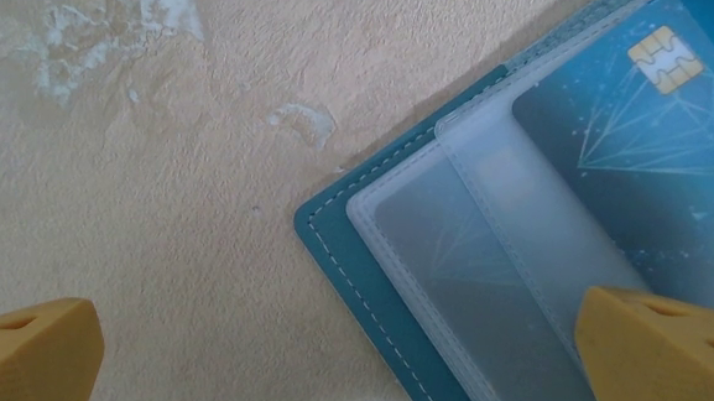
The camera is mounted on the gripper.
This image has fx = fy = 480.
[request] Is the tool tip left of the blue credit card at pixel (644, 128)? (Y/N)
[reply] Y
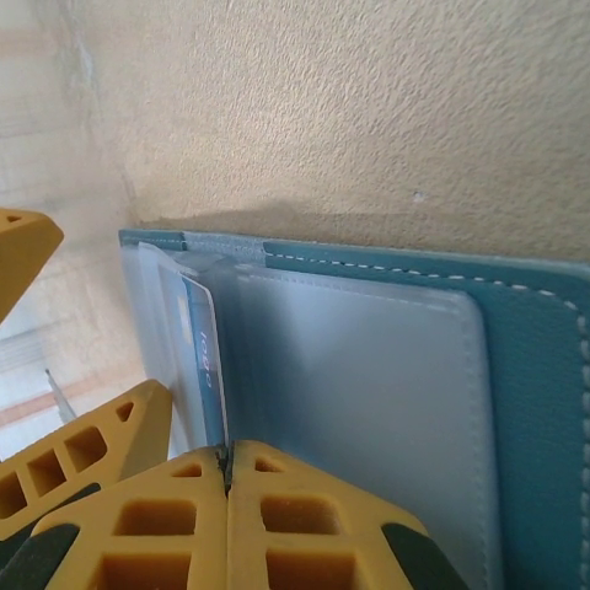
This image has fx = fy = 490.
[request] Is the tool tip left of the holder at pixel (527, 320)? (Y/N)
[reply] Y
